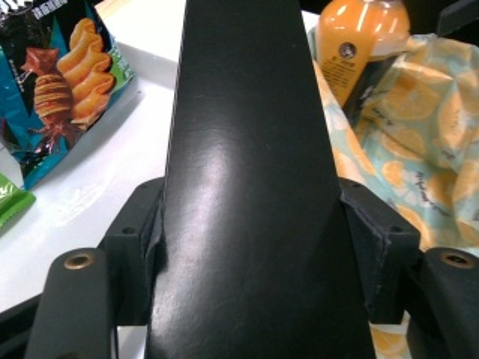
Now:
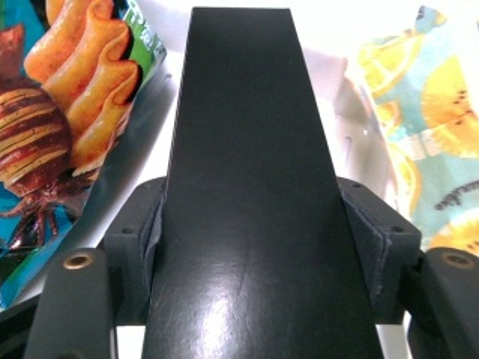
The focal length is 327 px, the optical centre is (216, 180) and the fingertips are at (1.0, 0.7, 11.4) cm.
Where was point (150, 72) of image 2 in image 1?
[122, 84]
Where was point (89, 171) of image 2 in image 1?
[79, 123]
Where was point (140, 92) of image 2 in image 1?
[115, 92]
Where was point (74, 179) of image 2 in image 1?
[71, 124]
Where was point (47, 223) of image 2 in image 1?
[55, 143]
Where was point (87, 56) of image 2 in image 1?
[86, 66]
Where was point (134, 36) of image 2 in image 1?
[113, 62]
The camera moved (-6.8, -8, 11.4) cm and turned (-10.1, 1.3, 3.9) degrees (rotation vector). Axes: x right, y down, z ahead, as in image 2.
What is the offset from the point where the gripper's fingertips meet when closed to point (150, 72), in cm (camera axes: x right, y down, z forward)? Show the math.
In image 1: (122, 84)
Lens distortion: small
Without the rotation = (122, 84) rotated by (10.1, -1.3, -3.9) degrees = (98, 24)
Disparity in x = 98 − 150 = -52 px
Pixels from centre = 98 − 216 = -118 px
Depth = (focal length × move right − pixels from centre × move ahead) / disparity = (327 × (-6.8) − (-118) × 11.4) / (-52) = (-2223.6 − (-1345.2)) / (-52) = -878.4 / (-52) = 16.9 cm
Right of the camera = (x − centre x) × depth / focal length = (150 − 216) × 16.9 / 327 = -3.4 cm
Down from the camera = (y − centre y) × depth / focal length = (72 − 180) × 16.9 / 327 = -5.6 cm
Offset = (right, down, depth) − fingertips = (-3.4, -5.6, 16.9) − (1.0, 0.7, 11.4) = (-4.4, -6.3, 5.5) cm
Between the fingers? no
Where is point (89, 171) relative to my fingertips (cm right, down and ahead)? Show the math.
In image 1: (79, 123)
Lens distortion: small
Without the rotation = (79, 123) rotated by (10.1, -1.3, -3.9) degrees = (58, 71)
Disparity in y = 71 − 171 = -100 px
Pixels from centre = 71 − 180 = -109 px
Depth = (focal length × move down − pixels from centre × move ahead) / disparity = (327 × (-8) − (-109) × 11.4) / (-100) = (-2616 − (-1242.6)) / (-100) = -1373.4 / (-100) = 13.7 cm
Right of the camera = (x − centre x) × depth / focal length = (89 − 216) × 13.7 / 327 = -5.3 cm
Down from the camera = (y − centre y) × depth / focal length = (171 − 180) × 13.7 / 327 = -0.4 cm
Offset = (right, down, depth) − fingertips = (-5.3, -0.4, 13.7) − (1.0, 0.7, 11.4) = (-6.3, -1.1, 2.3) cm
Between the fingers? no
